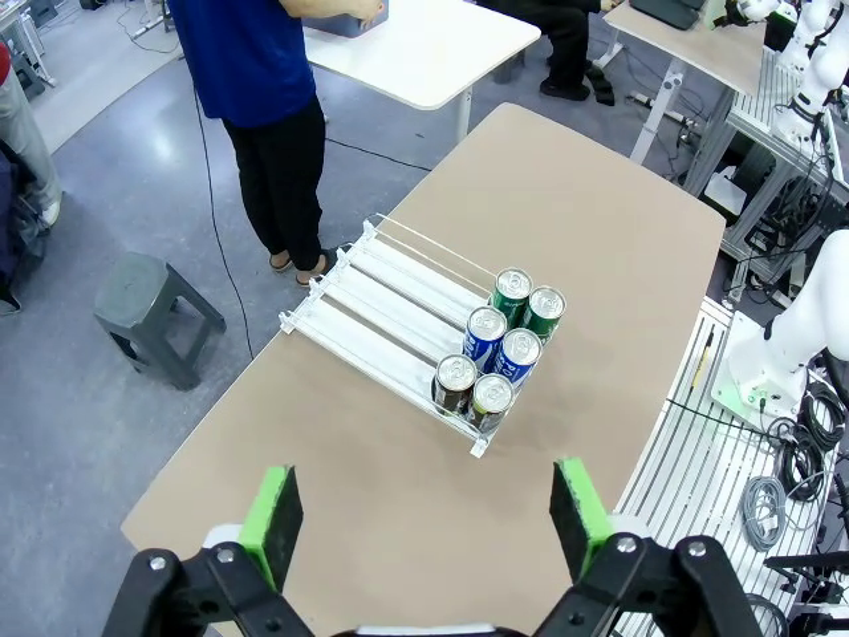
In real life, the blue-white can located at [520, 351] is about 0.07 meters long.
The dark slim metal can located at [455, 377] is approximately 0.05 meters in width.
The physical width of the blue-white can located at [520, 351] comes out to 0.05 meters.
The camera sees the dark slim metal can located at [455, 377] at a depth of 0.60 meters.
